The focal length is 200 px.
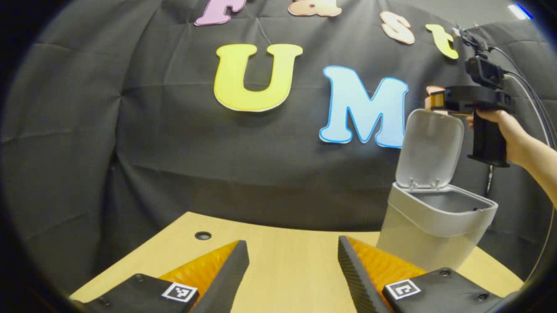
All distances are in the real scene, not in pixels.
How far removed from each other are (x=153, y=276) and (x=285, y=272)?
0.362 metres

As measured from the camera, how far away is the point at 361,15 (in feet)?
1.943

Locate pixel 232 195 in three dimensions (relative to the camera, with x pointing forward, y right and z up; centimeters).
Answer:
(73.5, -18.0, -17.2)

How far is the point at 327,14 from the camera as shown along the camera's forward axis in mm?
614

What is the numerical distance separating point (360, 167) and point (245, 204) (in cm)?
46.8

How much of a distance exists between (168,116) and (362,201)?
2.887 feet

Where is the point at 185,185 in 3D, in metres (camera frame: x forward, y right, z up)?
(0.742, -0.387, -0.134)

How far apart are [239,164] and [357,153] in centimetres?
44.3

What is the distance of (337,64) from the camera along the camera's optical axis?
2.102ft

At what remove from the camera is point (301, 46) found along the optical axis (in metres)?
0.649

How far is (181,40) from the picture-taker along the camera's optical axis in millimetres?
667

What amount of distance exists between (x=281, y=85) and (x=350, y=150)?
372 mm

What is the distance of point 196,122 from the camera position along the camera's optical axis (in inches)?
27.85

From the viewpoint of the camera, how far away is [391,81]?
2.083ft

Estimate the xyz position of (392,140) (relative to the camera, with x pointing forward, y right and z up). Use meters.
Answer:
(0.666, 0.438, 0.069)

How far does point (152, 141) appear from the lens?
28.43 inches

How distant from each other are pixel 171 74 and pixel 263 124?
1.611 feet

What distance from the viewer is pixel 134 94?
2.290 feet
